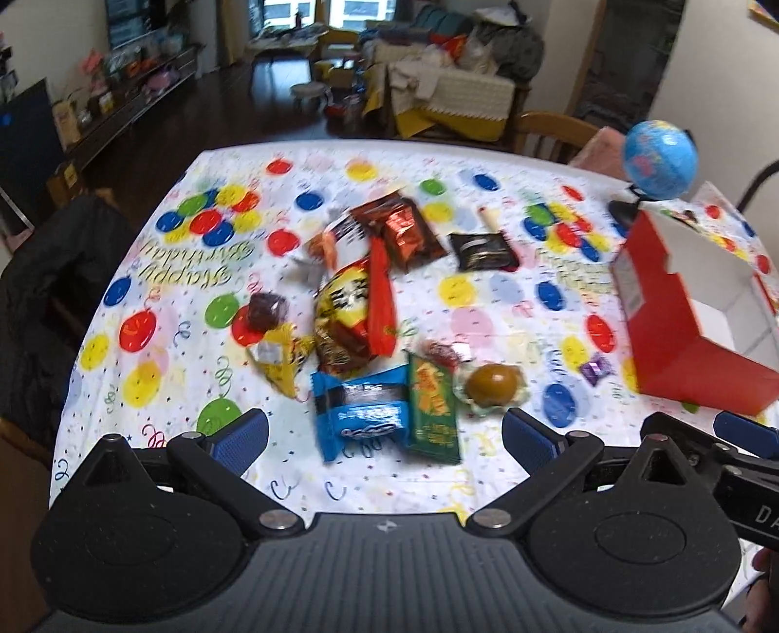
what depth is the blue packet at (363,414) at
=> 25.3 cm
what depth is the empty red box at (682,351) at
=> 26.4 cm
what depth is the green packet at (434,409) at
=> 27.1 cm
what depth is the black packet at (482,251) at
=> 39.7 cm
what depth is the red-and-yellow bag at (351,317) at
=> 27.1 cm
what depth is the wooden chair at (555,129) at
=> 81.9 cm
